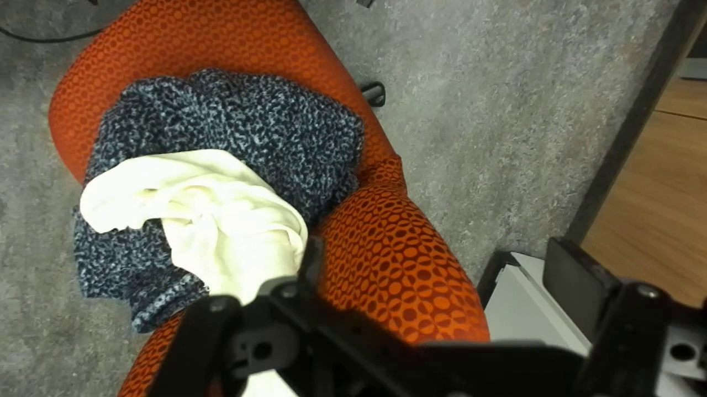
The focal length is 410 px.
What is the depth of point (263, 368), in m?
0.116
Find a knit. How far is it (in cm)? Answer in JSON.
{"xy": [276, 122], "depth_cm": 60.5}
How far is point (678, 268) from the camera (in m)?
0.878
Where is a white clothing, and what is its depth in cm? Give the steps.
Pixel: (238, 232)
Edge pixels: (172, 263), (233, 155)
Size in the image = √((233 - 172)² + (263 - 155)²) = 124 px
Actual size ≈ 17.3 cm
Depth = focal length × actual size / size in the image = 410 × 17.3 / 124 = 57.2 cm
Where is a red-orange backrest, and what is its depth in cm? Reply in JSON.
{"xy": [409, 264], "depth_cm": 38.2}
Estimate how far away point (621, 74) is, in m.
1.246
